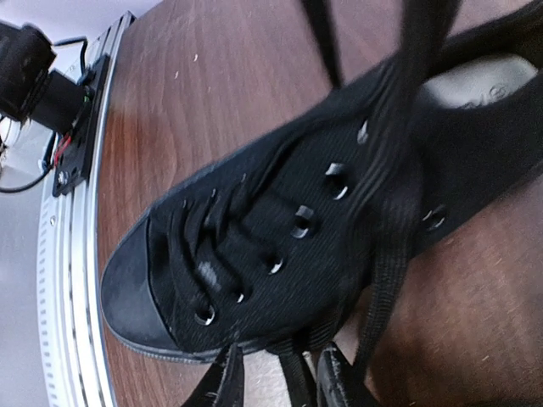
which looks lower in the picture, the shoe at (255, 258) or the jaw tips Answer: The jaw tips.
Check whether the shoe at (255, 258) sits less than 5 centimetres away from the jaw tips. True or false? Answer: True.
